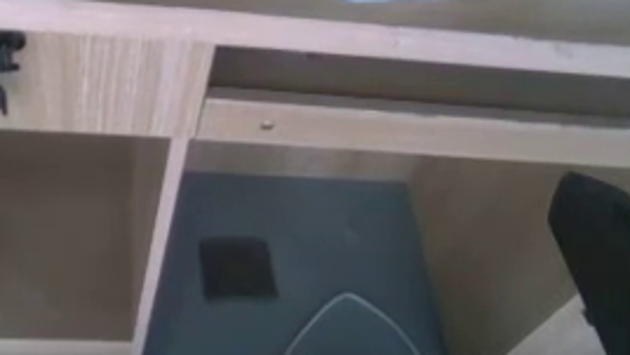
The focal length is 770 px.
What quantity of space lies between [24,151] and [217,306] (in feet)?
1.149

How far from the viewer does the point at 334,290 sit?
116.3 centimetres

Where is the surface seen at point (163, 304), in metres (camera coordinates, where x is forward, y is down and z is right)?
(1.069, 0.181, -0.215)

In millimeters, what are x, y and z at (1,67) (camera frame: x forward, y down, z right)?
(483, -73, -205)

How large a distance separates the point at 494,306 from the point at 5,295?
63.2 cm

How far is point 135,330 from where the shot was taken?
0.870 metres

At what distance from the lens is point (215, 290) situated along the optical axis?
3.612 ft

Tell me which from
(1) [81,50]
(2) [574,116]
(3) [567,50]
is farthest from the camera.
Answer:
(2) [574,116]

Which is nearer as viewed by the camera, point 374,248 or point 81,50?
point 81,50

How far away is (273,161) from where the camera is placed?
1.226 m

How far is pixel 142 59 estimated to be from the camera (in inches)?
20.82

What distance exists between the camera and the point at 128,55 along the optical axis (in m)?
0.522

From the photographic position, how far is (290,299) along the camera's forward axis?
113.1 centimetres

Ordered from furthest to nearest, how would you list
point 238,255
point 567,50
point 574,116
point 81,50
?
point 238,255
point 574,116
point 567,50
point 81,50

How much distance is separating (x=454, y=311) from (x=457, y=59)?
642mm

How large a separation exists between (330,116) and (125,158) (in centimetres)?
53.4

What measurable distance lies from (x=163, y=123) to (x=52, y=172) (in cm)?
49.9

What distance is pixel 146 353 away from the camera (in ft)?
3.339

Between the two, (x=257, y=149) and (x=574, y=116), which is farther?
(x=257, y=149)

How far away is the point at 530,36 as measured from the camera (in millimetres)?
568

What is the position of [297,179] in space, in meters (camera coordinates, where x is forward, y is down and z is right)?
(1.267, 0.005, -0.032)

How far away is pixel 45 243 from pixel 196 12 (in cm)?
56.2

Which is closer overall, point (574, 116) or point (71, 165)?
point (574, 116)
